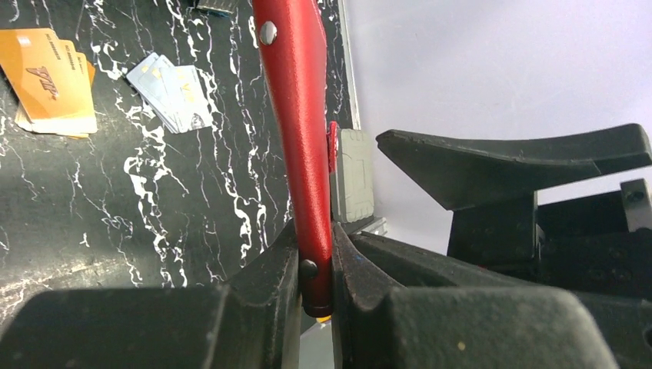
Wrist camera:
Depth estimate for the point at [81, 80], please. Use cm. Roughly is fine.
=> The point at [81, 80] sits about 35 centimetres away.
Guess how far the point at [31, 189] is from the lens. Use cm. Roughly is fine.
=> It's about 33 centimetres away.
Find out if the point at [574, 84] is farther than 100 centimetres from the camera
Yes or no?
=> no
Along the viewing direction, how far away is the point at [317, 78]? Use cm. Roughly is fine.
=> I'd estimate 10 centimetres.
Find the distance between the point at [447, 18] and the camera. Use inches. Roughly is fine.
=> Roughly 29 inches.
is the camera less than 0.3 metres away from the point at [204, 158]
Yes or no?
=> no
